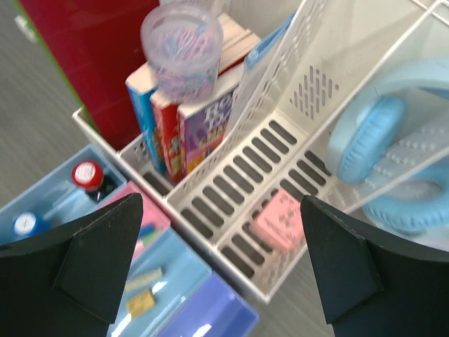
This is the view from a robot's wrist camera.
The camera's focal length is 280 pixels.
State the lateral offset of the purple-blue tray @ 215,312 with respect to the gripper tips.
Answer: 1.0cm left
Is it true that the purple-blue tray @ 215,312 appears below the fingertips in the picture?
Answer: yes
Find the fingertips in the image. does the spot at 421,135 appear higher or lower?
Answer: higher
